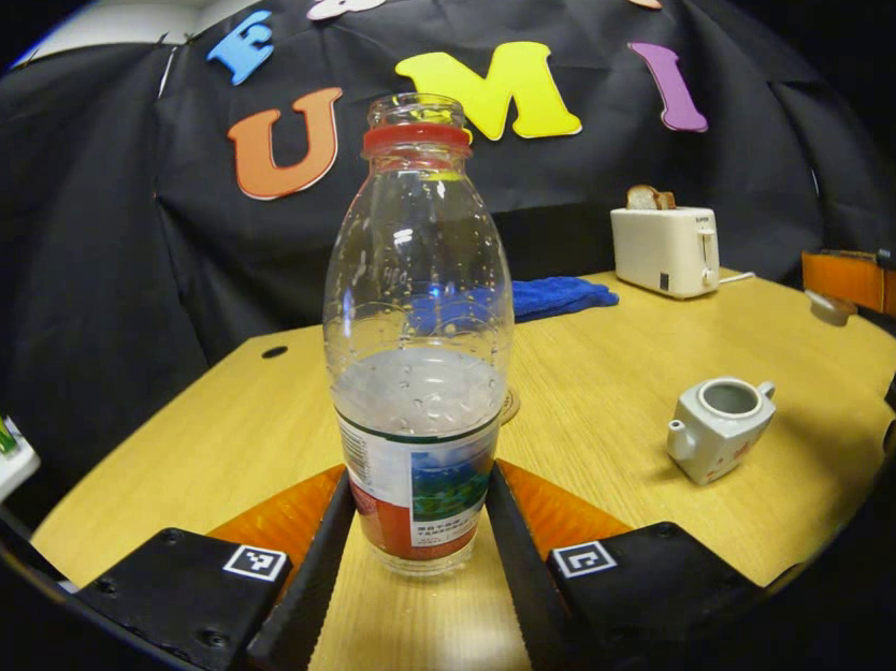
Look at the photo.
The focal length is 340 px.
Prompt: Does reaching the white toaster with the camera take a longer move than reaching the bottle @ x=419, y=282?
Response: yes

Prompt: Sorting items by how far they are from the camera, closest first, does the white toaster come after the bottle @ x=419, y=282?
Response: yes

Prompt: From the camera's view, to catch the bottle @ x=419, y=282 before it topples sideways into the white toaster, put the support on its left or right side?
Response: right

Prompt: If you rotated the image a full 360 degrees, which side of the bottle @ x=419, y=282 would the white toaster be on, left or right?
Response: right

